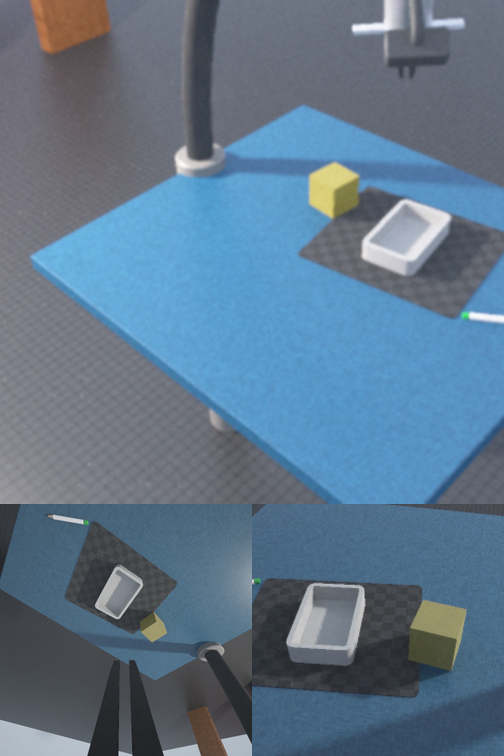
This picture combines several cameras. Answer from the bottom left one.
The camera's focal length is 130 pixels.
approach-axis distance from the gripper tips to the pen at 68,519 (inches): 12.3
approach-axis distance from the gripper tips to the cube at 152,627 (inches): 10.0
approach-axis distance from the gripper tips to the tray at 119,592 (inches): 12.3
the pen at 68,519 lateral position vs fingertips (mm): left 121
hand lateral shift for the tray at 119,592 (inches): left 0.5
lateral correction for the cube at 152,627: right
